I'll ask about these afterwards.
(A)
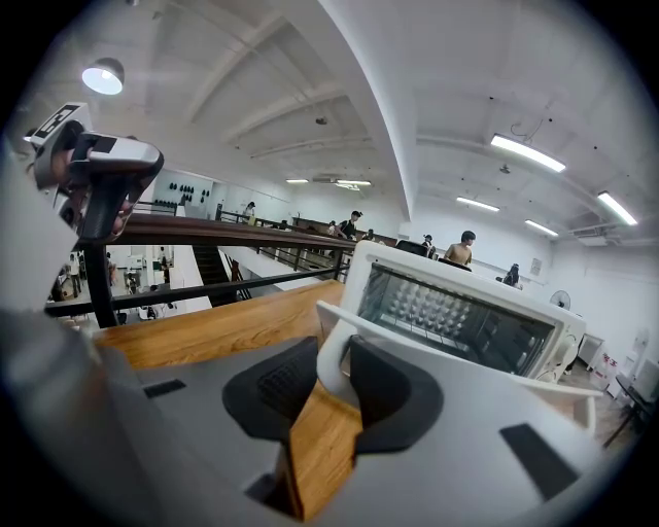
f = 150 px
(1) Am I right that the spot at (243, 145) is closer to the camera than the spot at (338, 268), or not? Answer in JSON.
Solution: {"estimate": false}
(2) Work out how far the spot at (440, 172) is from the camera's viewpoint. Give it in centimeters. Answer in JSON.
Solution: {"estimate_cm": 324}
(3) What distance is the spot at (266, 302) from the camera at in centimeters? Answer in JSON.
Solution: {"estimate_cm": 48}
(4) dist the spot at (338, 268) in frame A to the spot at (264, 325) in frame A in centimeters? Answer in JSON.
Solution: {"estimate_cm": 91}
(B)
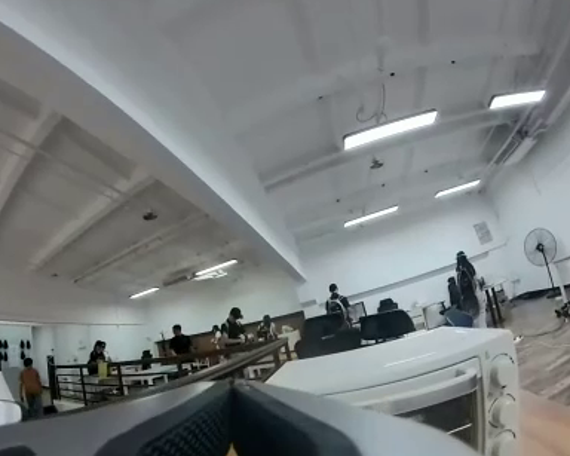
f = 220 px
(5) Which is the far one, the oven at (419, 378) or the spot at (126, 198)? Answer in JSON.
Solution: {"estimate": "spot at (126, 198)"}
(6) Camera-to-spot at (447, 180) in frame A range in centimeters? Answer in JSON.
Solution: {"estimate_cm": 341}
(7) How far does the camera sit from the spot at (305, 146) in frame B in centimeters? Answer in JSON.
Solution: {"estimate_cm": 349}
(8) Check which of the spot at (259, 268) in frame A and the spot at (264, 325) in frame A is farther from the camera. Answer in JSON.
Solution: {"estimate": "spot at (259, 268) in frame A"}
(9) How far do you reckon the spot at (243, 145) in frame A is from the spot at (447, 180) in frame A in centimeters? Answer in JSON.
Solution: {"estimate_cm": 650}
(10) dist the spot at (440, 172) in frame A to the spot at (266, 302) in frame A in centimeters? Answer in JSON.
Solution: {"estimate_cm": 473}
